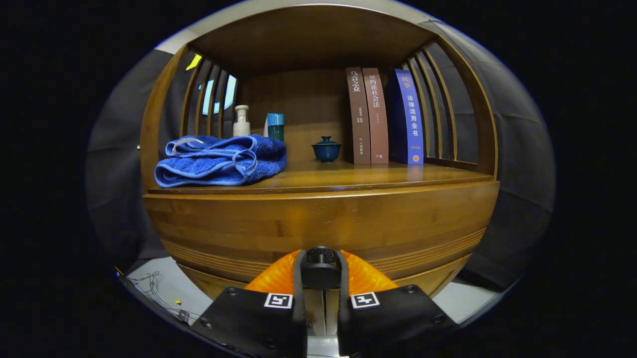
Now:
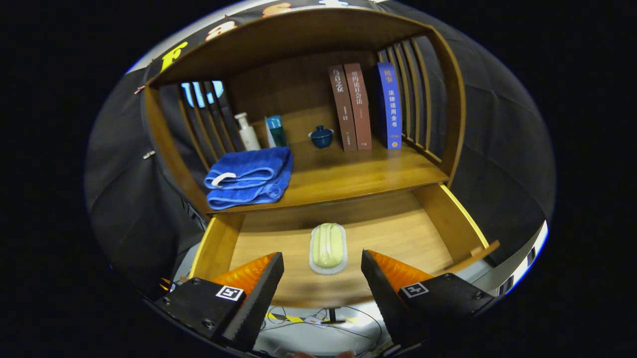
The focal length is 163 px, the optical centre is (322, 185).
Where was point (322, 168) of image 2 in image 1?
[325, 169]
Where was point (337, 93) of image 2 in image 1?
[353, 93]
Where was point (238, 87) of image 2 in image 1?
[250, 89]
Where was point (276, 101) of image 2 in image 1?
[284, 109]
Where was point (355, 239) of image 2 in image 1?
hidden
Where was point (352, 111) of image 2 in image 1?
[367, 114]
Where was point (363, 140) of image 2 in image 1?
[378, 151]
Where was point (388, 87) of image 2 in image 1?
[407, 93]
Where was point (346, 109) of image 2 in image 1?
[362, 110]
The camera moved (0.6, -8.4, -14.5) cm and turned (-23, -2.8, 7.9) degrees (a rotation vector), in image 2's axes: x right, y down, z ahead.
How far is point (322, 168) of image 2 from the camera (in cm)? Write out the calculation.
Match in image 1: (325, 169)
Lens distortion: small
Without the rotation = (325, 169) rotated by (23, 2.8, -7.9) degrees = (326, 95)
Shift in y = 95 - 168 = -73 px
Pixels from centre = 95 - 185 = -90 px
Depth = (focal length · move down - pixels from centre · move ahead) / shift = (163 · (-8.4) - (-90) · (-14.5)) / (-73) = (-1369.2 - 1305) / (-73) = -2674.2 / (-73) = 36.6 cm
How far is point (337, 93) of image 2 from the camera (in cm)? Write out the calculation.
Match in image 1: (353, 93)
Lens distortion: too large to triangulate
Depth by eye ≈ 32.0 cm
